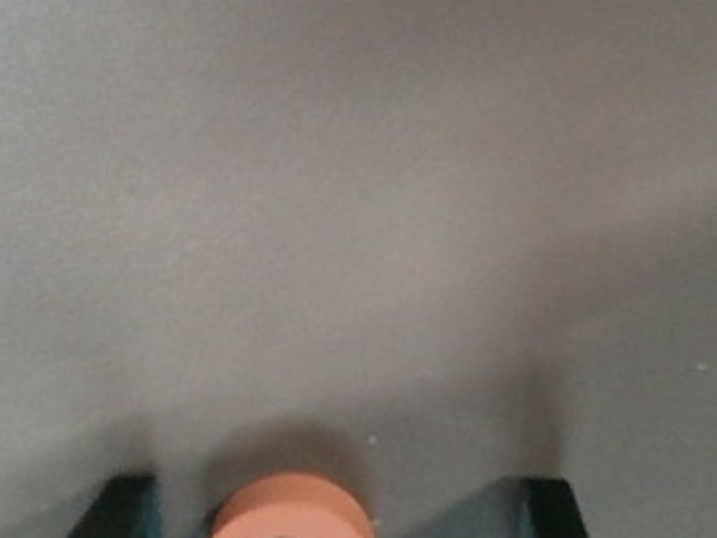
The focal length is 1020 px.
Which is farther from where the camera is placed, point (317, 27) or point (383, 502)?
point (383, 502)

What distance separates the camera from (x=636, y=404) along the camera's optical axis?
6.03 inches

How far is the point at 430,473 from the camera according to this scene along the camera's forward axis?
15.7cm

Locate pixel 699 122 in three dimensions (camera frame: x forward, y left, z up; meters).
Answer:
(0.138, -0.047, 0.020)

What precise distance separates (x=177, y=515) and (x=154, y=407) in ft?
0.060

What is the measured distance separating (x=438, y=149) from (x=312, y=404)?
4.2cm

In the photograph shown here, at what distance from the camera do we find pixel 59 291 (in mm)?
147

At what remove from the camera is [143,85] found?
13.6 cm

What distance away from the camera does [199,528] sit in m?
0.160

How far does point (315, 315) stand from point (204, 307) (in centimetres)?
1.6

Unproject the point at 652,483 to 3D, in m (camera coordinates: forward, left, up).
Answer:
(0.158, -0.045, -0.033)

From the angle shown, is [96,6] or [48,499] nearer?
[96,6]

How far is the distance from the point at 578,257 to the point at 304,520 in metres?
0.054

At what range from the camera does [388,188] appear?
0.464 ft

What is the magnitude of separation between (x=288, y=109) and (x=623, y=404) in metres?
0.066

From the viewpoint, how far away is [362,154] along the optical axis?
140mm

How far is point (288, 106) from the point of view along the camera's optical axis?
13.7cm

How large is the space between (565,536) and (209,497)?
0.054 meters

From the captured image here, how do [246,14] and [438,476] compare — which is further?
[438,476]

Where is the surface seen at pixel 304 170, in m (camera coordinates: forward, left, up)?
(0.140, 0.007, 0.014)

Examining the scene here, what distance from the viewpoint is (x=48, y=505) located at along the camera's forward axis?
0.522 ft
